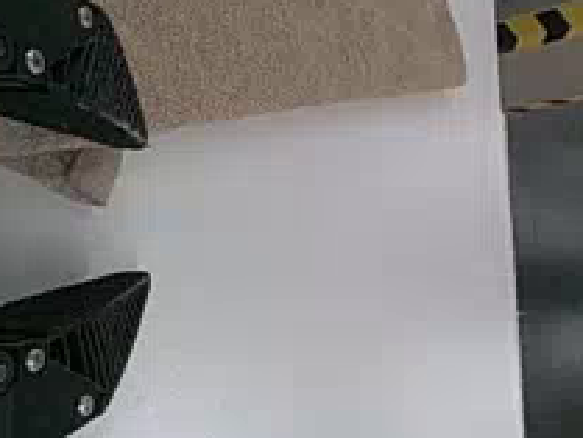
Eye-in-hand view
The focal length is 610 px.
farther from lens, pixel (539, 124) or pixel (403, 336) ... pixel (539, 124)
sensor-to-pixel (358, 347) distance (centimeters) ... 33.2
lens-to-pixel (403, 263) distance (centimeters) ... 37.5
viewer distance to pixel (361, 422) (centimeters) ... 32.5
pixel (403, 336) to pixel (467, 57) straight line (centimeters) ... 25.8
